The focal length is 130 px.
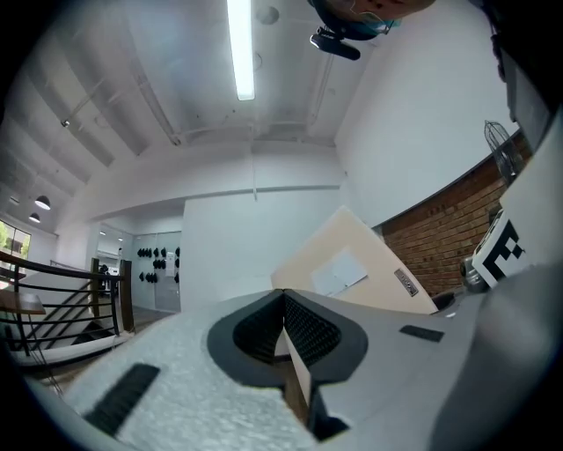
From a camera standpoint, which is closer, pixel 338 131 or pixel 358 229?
pixel 358 229

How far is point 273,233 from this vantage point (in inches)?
64.64

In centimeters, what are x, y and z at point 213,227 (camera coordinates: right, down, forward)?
(-89.1, 4.0, 161.9)

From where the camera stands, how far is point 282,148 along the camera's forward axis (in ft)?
6.826

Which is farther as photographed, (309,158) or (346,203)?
(309,158)

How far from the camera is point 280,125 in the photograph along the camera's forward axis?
80.65 inches

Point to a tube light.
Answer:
(239, 48)

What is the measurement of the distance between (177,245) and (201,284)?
313.9 cm

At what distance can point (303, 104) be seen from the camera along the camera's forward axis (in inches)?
67.17

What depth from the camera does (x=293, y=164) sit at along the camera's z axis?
1.977 meters

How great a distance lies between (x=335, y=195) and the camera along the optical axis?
1.907 meters

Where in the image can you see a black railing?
(62, 309)

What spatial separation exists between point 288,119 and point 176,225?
164.44 inches

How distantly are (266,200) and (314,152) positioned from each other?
123.8 centimetres

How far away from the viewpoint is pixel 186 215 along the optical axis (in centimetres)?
165.0

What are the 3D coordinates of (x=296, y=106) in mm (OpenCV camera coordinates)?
(248, -1938, 1735)

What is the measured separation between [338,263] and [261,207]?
1611 millimetres

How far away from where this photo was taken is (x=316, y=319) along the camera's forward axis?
0.069m

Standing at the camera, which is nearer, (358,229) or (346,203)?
(358,229)
